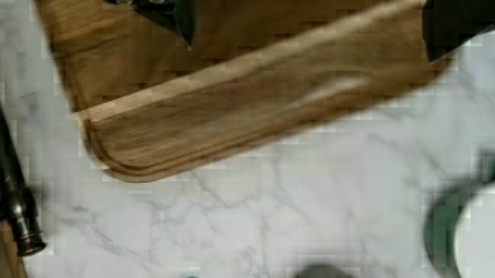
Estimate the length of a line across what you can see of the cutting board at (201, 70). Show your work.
Real size: about 37.9 cm
Endpoints: (60, 70), (442, 70)
Size in the image = 442 - 60 = 382 px
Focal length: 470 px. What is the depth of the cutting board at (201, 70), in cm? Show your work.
Distance from the camera = focal length * real size / size in the image = 470 * 37.9 / 382 = 46.6 cm
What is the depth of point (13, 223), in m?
0.40
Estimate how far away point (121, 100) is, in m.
0.47
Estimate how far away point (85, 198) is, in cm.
48.1
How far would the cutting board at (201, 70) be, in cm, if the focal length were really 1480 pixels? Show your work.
Distance from the camera = focal length * real size / size in the image = 1480 * 37.9 / 382 = 146.8 cm
